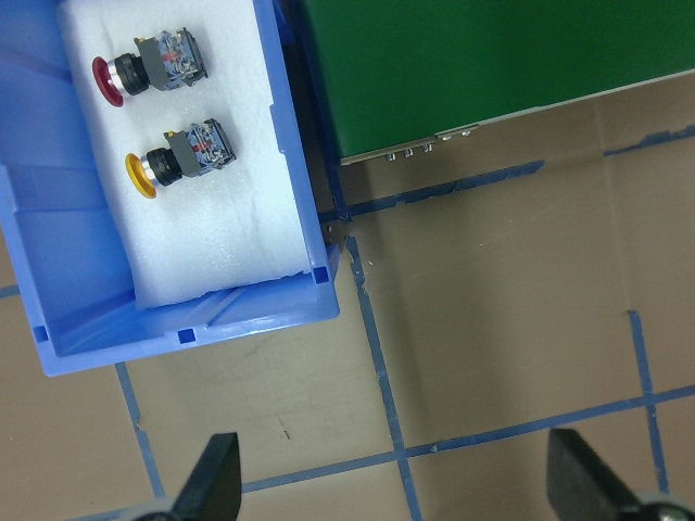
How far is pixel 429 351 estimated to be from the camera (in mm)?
474

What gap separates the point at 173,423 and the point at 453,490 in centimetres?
28.0

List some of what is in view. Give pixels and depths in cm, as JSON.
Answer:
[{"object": "red button", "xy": [147, 67], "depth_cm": 38.8}, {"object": "yellow button", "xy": [179, 155], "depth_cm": 39.6}]

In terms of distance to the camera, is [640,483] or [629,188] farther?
[640,483]

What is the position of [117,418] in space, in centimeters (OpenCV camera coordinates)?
(-22.5, 15.1, 48.6)

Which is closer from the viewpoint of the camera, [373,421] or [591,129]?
[591,129]

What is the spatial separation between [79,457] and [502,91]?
0.508 m

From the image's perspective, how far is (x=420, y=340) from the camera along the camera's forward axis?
1.550 feet

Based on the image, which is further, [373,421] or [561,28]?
[373,421]

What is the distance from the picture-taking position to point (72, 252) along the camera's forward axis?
375mm

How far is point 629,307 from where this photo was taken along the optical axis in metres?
0.467

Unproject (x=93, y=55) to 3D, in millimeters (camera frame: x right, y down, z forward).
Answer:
(-213, -172, 417)

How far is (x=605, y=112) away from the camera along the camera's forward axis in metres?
0.443

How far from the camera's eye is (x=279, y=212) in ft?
1.404

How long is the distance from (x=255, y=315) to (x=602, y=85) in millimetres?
301

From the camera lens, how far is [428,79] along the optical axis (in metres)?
0.372

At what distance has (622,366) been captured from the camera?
0.475 metres

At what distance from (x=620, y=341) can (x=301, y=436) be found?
1.035 ft
